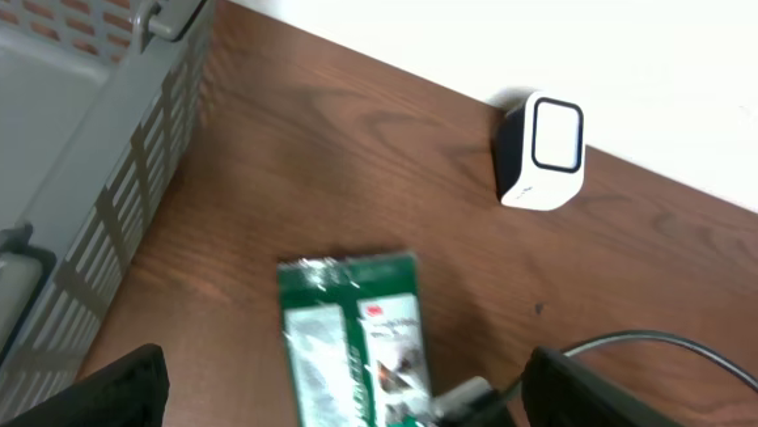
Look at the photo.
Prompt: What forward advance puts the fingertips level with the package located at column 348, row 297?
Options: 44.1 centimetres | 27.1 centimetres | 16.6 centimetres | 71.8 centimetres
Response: 27.1 centimetres

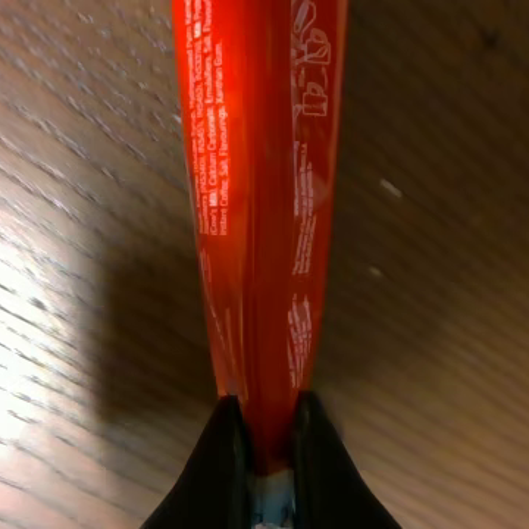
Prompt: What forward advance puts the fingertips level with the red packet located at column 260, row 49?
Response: 0.6 centimetres

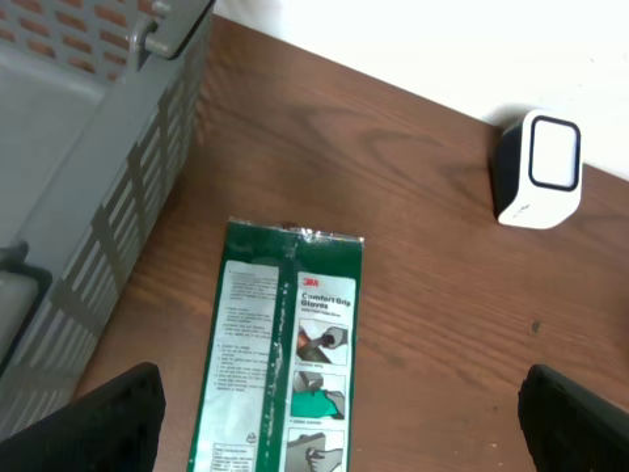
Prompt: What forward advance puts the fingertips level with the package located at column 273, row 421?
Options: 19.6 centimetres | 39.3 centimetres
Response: 19.6 centimetres

